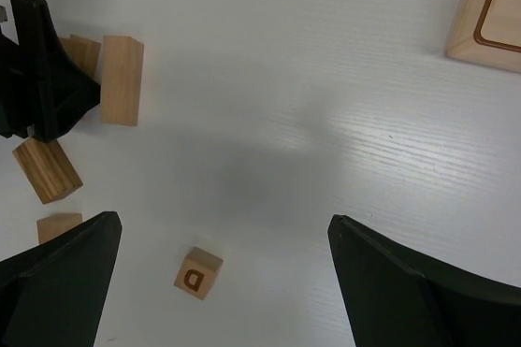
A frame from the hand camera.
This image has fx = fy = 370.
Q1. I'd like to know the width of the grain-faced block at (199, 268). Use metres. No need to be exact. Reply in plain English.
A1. The physical width of the grain-faced block at (199, 268) comes out to 0.03 metres.

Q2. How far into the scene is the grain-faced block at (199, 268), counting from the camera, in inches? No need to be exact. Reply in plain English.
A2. The grain-faced block at (199, 268) has a depth from the camera of 12 inches.

